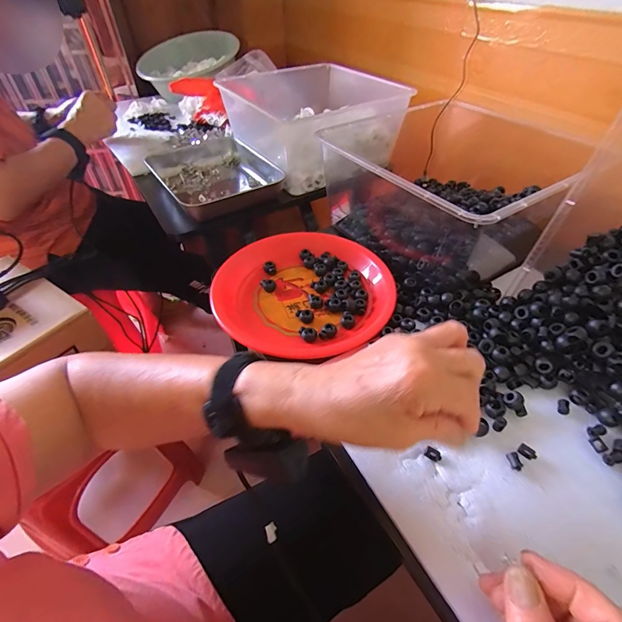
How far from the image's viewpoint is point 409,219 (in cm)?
53.4

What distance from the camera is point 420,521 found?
0.925 feet

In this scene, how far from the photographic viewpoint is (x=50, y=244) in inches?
30.08

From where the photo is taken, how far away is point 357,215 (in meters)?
0.56

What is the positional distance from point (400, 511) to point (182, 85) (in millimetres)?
1010

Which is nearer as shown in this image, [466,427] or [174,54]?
[466,427]

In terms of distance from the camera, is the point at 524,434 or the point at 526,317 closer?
the point at 524,434

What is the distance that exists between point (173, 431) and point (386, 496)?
189mm

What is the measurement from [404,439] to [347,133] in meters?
0.59

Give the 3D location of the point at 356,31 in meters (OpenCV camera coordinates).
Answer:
(0.143, -0.875, 1.106)

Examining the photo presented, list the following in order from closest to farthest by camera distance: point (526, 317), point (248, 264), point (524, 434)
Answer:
point (524, 434) < point (526, 317) < point (248, 264)

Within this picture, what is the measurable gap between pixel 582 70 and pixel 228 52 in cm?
86.9

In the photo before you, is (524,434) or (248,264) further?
(248,264)

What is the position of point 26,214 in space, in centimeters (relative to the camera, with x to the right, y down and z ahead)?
(-54.8, -18.5, 67.8)

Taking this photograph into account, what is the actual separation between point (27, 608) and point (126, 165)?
797 mm

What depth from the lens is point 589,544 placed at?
266mm

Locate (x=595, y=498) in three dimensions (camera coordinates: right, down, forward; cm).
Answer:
(23.3, 15.4, 28.9)

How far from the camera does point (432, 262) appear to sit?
0.46 metres

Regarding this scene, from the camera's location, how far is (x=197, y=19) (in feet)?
3.59

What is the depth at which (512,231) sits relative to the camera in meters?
0.44

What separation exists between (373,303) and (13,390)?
1.210 feet

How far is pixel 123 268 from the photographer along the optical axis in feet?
2.78

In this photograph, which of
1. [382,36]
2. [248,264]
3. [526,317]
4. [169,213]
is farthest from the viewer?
[382,36]
